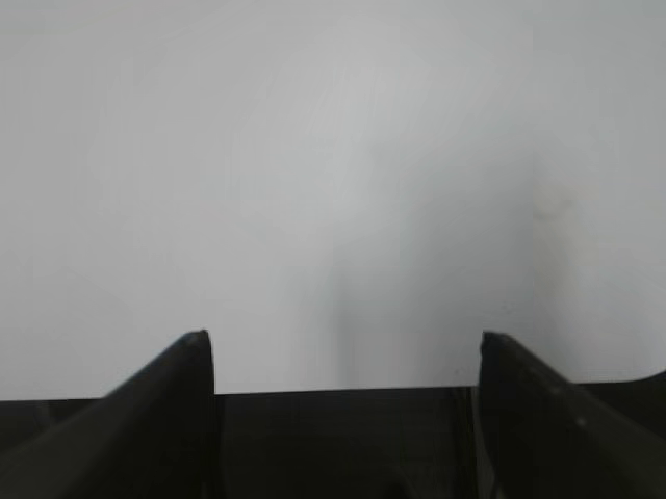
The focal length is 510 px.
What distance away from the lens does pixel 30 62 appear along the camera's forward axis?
266 millimetres

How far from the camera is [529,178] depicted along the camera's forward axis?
22.9 cm

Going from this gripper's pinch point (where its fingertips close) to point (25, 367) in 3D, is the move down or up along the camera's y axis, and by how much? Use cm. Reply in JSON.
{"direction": "down", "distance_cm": 3.8}

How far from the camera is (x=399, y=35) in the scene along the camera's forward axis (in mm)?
234

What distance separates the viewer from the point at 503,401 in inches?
4.04

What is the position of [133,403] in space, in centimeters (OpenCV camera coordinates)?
(-3.4, 2.8, 8.6)

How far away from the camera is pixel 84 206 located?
26.6 centimetres

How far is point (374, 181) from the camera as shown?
0.791 feet

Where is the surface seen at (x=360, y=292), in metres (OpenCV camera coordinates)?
(0.012, 0.028, 0.245)

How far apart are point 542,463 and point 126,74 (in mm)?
251

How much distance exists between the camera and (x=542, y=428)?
3.36 inches

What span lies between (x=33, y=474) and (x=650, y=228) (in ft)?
0.77

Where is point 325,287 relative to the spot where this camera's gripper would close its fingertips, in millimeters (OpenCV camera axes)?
(-8, -7, 128)

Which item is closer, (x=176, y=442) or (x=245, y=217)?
(x=176, y=442)

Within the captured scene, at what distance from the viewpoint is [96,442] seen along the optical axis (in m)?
0.07

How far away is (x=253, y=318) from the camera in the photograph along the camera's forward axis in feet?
0.83

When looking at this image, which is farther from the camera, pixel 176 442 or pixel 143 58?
pixel 143 58

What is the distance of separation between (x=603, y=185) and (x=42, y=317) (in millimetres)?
283

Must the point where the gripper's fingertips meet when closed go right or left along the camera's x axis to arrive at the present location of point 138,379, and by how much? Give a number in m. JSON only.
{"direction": "left", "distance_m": 0.038}

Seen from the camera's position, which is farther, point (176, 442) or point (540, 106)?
point (540, 106)

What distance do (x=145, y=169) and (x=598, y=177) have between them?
0.21 metres

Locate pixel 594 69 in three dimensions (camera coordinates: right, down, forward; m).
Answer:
(0.111, -0.071, 0.221)

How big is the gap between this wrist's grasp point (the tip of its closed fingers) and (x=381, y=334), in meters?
0.12

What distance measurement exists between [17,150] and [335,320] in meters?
0.19

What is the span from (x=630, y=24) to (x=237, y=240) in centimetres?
20.0
